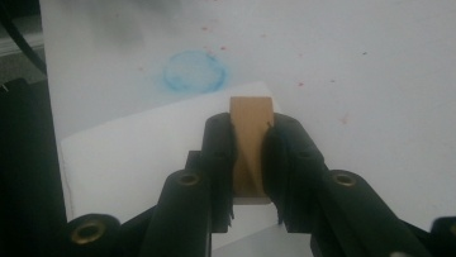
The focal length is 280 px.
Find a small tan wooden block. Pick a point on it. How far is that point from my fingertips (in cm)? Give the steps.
Where the fingertips would meet: pixel (249, 145), depth ≈ 11.2 cm
Small tan wooden block: pixel (251, 109), depth ≈ 10.3 cm
Ahead = object depth - fingertip depth = 10.3 - 11.2 = -0.9 cm
Right of the fingertips ≈ 0.0 cm
Down from the fingertips ≈ -1.4 cm
Total distance = √(ahead² + right² + down²) = √((-0.9)² + 0.0² + (-1.4)²) = 1.7 cm
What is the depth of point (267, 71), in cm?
22.6
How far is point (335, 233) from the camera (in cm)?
6.1
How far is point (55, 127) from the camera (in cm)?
18.3
